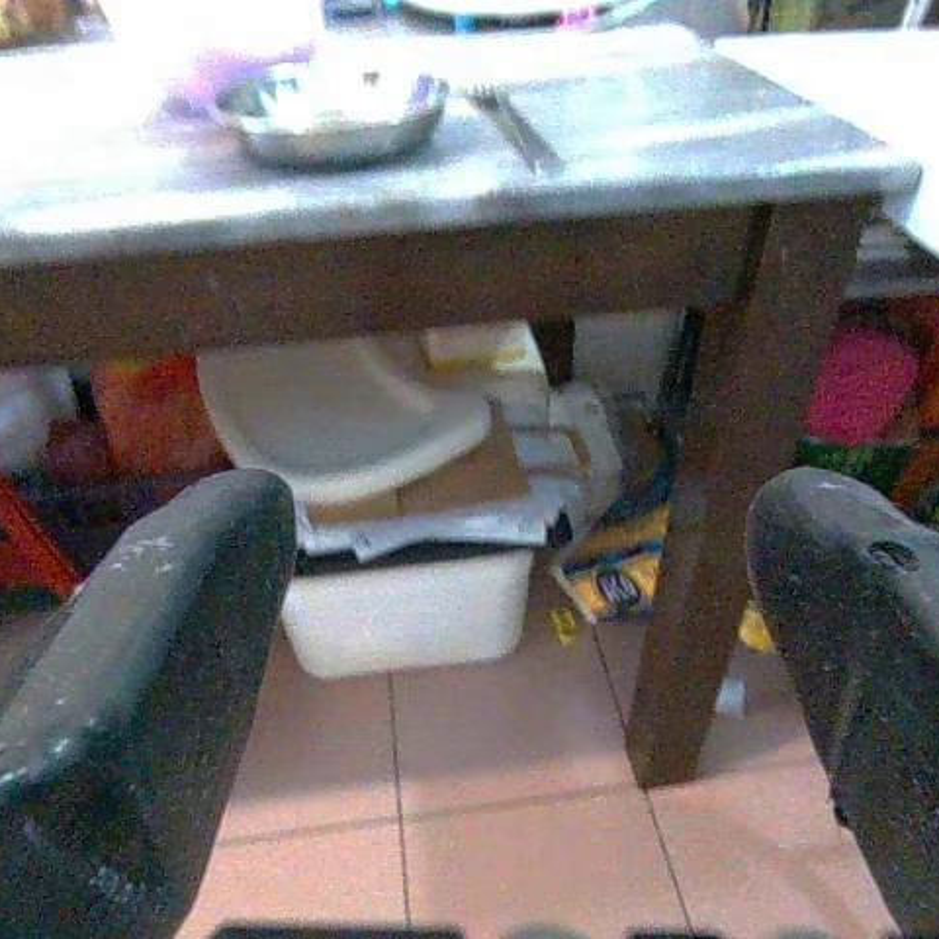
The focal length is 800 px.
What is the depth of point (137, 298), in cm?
44.3
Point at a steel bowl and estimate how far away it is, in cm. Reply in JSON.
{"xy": [372, 132], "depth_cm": 41.3}
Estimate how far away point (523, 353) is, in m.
1.095
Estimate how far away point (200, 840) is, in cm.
7.4
